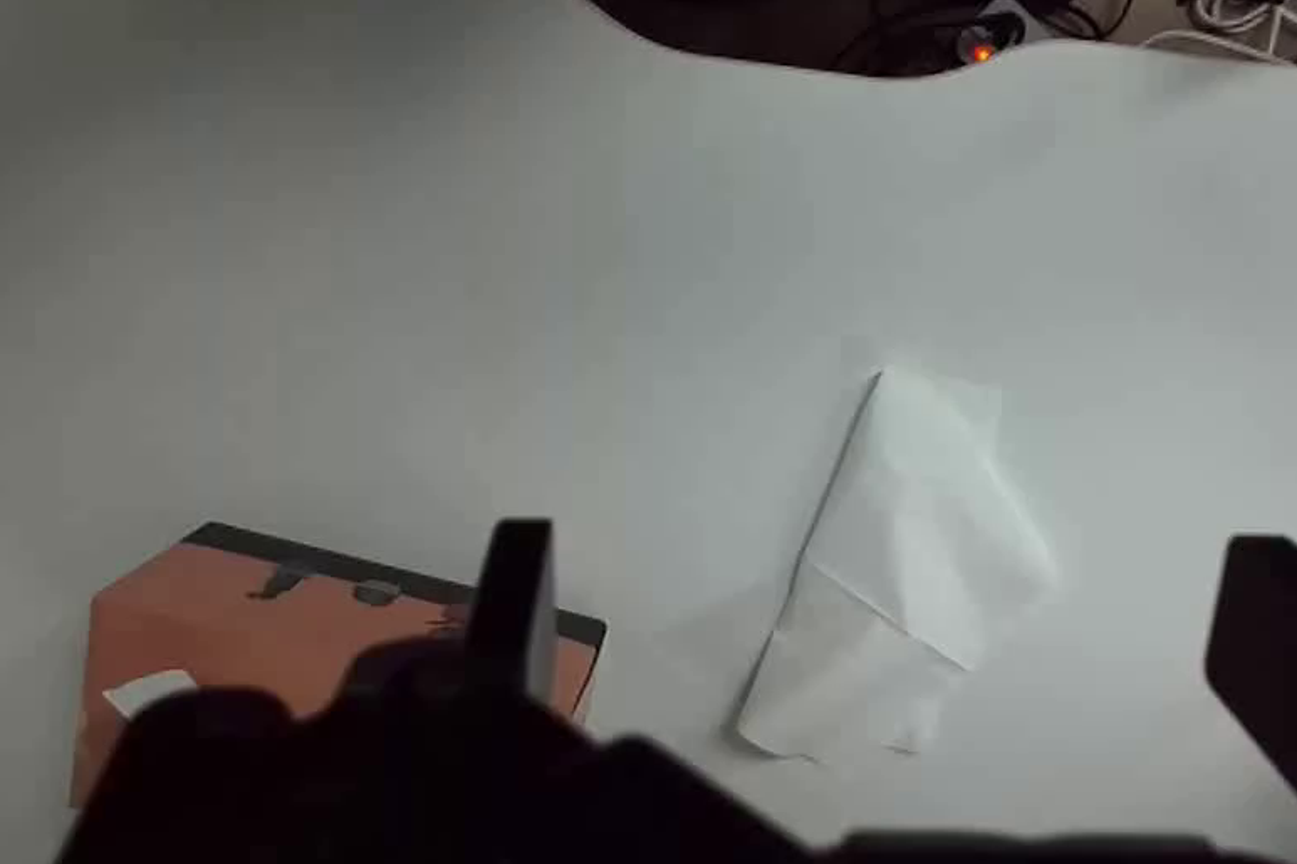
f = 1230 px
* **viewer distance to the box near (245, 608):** 61.3 cm
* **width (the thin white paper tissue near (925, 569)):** 12.4 cm
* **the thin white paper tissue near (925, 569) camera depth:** 66.0 cm
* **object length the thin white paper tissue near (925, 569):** 21.5 cm
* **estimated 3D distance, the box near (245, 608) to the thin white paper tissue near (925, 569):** 35.2 cm
